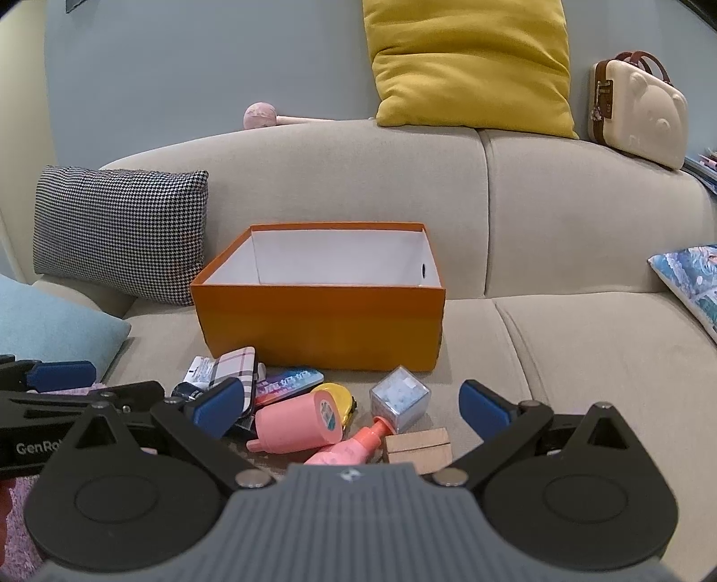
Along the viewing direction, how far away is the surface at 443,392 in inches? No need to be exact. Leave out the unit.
15

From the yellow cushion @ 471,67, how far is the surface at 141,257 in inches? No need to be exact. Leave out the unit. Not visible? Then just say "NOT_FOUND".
26

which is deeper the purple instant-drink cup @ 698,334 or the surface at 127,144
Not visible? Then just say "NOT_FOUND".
NOT_FOUND

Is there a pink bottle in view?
yep

